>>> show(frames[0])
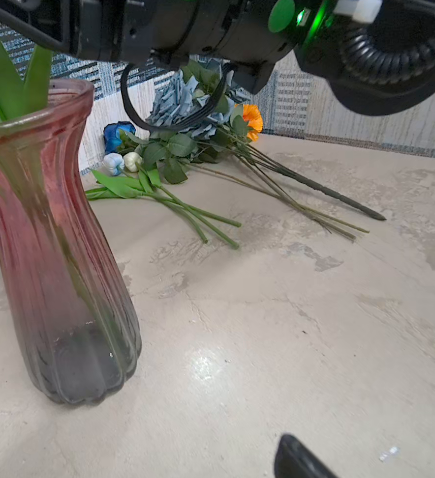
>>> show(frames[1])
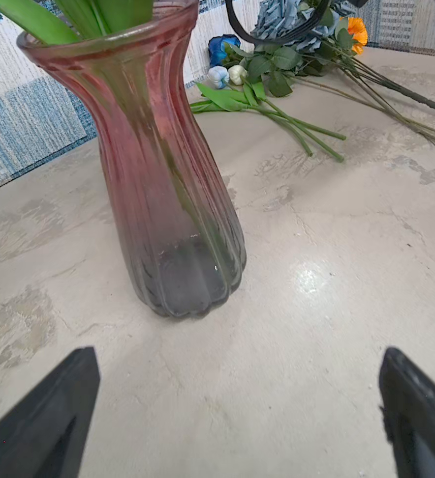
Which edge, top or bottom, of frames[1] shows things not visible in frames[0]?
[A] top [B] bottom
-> [B]
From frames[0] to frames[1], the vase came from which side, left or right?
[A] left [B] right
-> [A]
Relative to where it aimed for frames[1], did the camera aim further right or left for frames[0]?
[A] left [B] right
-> [B]
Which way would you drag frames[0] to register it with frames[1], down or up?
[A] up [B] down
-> [A]
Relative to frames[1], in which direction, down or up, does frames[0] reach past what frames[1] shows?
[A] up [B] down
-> [A]
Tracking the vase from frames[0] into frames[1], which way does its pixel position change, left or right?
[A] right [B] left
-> [A]
